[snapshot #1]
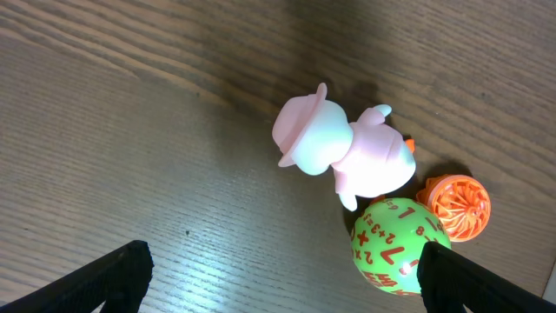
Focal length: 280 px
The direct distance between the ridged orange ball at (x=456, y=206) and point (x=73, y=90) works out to 304 millimeters.
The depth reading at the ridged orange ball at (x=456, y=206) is 214 millimeters.
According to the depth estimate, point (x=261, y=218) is 226 millimeters from the camera.
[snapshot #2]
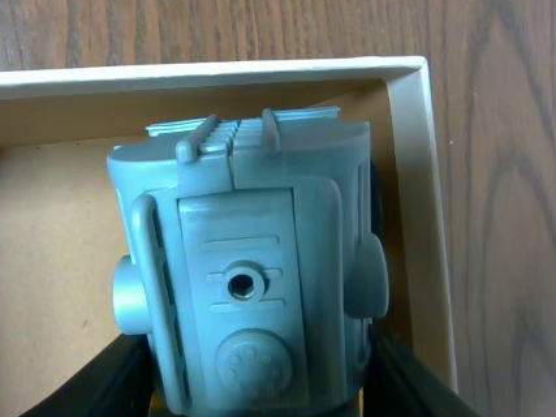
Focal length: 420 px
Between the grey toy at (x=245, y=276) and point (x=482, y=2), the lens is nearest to the grey toy at (x=245, y=276).
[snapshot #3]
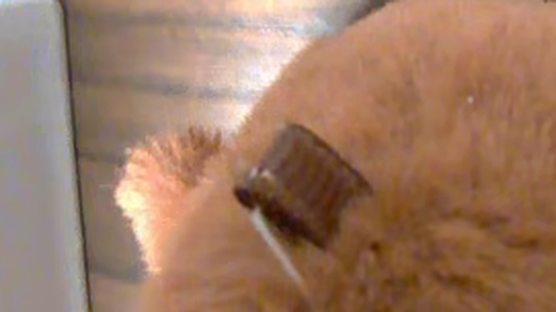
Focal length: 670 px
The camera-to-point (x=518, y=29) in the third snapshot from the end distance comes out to 247 millimeters.
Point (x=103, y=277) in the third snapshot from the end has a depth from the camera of 75 millimeters.
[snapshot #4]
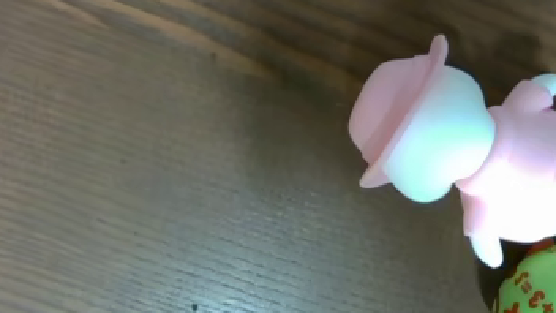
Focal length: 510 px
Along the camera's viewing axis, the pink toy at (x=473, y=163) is 178 millimeters out.
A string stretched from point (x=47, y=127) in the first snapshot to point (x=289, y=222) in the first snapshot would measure 199 millimeters.
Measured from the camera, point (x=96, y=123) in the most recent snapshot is 232 millimeters away.
